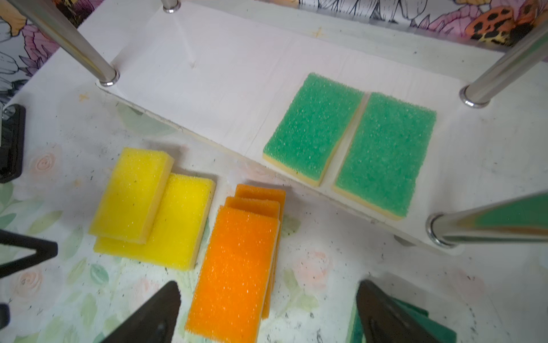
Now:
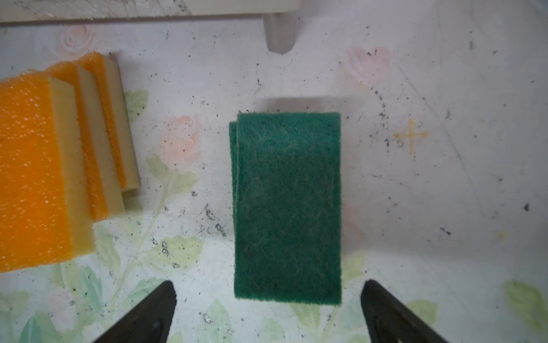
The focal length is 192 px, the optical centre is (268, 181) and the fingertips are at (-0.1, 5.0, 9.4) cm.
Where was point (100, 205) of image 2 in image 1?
[267, 309]
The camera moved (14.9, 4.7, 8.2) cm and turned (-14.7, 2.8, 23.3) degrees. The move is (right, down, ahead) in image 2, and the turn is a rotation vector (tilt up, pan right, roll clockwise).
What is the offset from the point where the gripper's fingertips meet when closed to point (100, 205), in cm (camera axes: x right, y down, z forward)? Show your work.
Same point in image 1: (267, 309)
Lens distortion: small
With the camera's turn undone = (267, 309) rotated by (14.7, -2.8, -23.3) degrees = (294, 241)
Shift in x = 294 - 100 = 194 px
Pixels from centre = 294 - 268 = 26 px
Depth = (focal length * move right - pixels from centre * move ahead) / shift = (192 * 14.9 - 26 * 8.2) / 194 = (2860.8 - 213.2) / 194 = 2647.6 / 194 = 13.6 cm
Right of the camera = (x - centre x) * depth / focal length = (100 - 268) * 13.6 / 192 = -11.9 cm
Down from the camera = (y - centre y) * depth / focal length = (205 - 181) * 13.6 / 192 = 1.7 cm
From the fingertips = (right, down, depth) - fingertips = (-11.9, 1.7, 13.6) - (-0.1, 5.0, 9.4) = (-11.8, -3.3, 4.2) cm
Between the fingers? no
